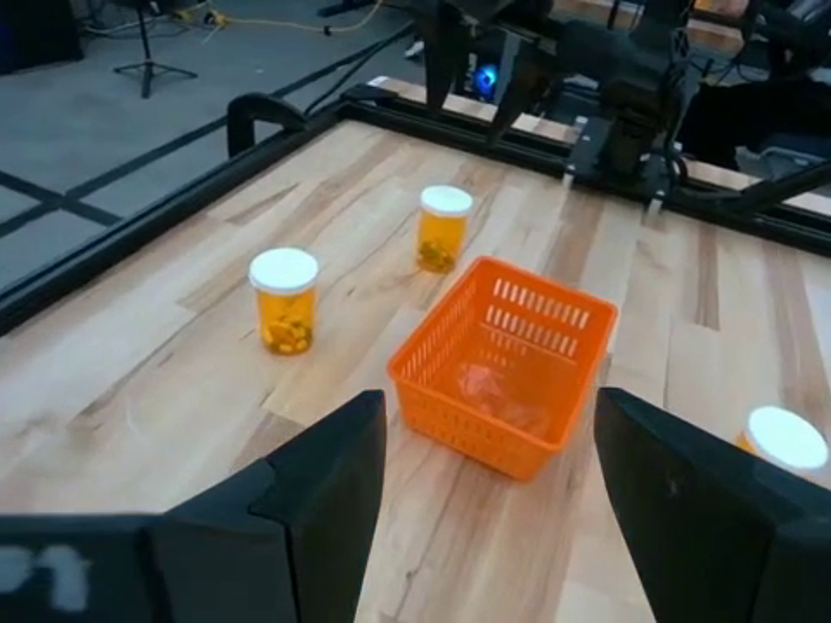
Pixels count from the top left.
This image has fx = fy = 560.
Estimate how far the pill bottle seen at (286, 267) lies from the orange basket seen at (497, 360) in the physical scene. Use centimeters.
Looks like 17.0 cm.
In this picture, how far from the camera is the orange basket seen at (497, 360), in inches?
About 17.0 in from the camera.
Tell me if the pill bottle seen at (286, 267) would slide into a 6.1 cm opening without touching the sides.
Yes
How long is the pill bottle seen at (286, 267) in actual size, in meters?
Roughly 0.076 m.
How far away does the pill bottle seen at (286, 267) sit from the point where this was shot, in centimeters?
It's 38.0 cm away.
